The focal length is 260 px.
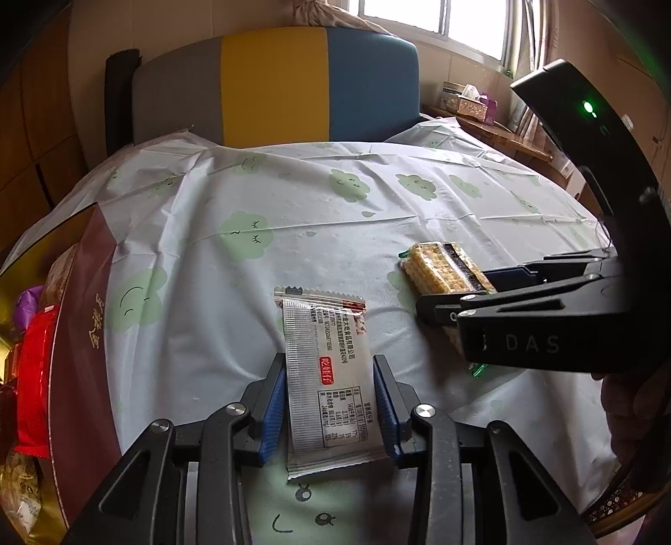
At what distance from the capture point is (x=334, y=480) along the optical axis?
89 millimetres

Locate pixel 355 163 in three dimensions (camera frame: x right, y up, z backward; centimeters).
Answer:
(3.5, 17.8, -32.1)

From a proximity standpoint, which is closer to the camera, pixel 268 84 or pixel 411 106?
pixel 268 84

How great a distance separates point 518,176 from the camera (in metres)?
0.410

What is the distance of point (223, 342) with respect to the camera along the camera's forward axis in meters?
0.132

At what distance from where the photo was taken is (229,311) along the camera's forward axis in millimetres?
147

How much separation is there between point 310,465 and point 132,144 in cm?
112.0

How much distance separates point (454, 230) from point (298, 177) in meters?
0.181

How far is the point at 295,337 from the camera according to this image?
0.375ft

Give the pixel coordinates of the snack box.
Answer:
(79,377)

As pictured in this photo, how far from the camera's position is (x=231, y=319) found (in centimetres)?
14.3

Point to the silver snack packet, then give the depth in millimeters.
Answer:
(328, 377), 106 millimeters

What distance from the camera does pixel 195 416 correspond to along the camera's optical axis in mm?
103

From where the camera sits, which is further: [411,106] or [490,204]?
[411,106]

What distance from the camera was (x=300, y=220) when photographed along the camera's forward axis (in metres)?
0.217

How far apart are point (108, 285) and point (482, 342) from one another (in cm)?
24.3

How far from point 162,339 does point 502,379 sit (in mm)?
206

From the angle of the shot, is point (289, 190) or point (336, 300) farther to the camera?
point (289, 190)

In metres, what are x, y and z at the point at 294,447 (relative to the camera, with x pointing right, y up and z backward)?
(-0.014, -0.064, -0.093)
